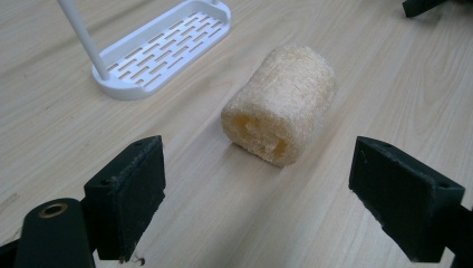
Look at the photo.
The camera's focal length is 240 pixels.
Say which is more distant from the camera: the loofah at (281,106) or the rack at (162,47).
Answer:
The rack.
open gripper how much for the loofah at (281,106), in centimetres?
Answer:
5.6 cm.
From the image, estimate how long the loofah at (281,106) really is. (Unit: centimetres)
Answer:
8.7 cm.
